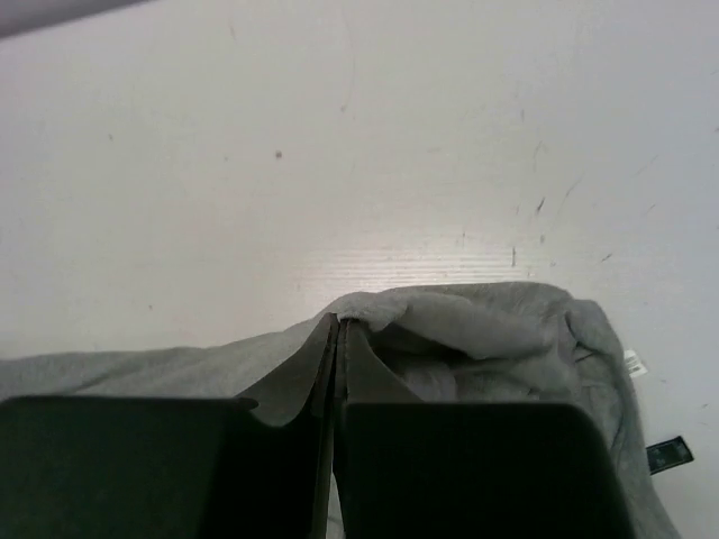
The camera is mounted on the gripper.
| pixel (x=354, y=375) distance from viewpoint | 9.1 centimetres. |
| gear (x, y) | Not in frame. |
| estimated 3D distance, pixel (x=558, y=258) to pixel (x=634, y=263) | 5.0 centimetres. |
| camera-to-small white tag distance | 29.7 centimetres. |
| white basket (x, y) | Not found. |
